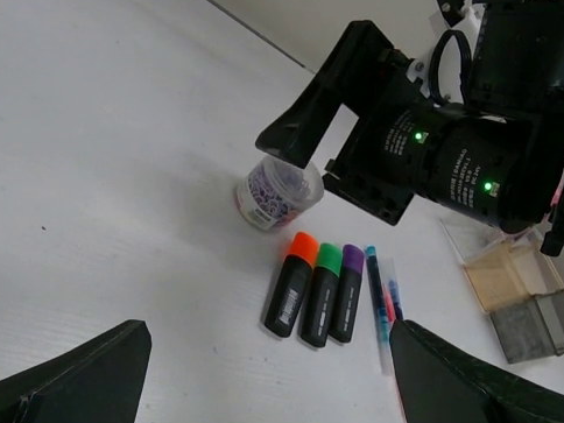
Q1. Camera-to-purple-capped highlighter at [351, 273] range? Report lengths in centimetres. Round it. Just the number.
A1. 43

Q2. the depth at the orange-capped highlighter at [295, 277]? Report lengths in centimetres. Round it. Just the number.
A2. 38

